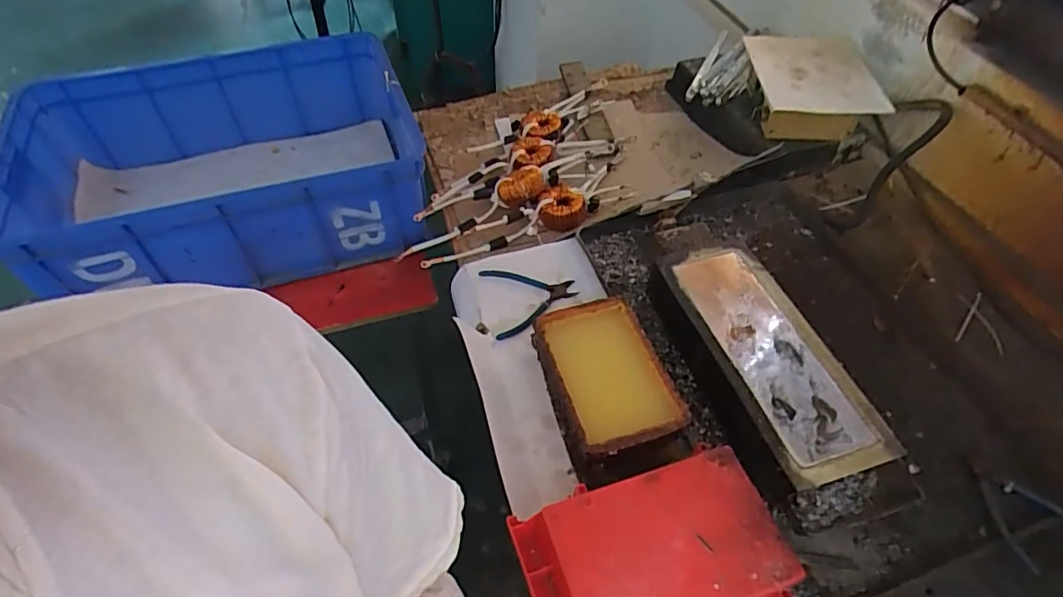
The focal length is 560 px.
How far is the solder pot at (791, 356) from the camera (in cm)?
71.7
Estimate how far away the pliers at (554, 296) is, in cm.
82.6
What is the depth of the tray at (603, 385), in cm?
70.8
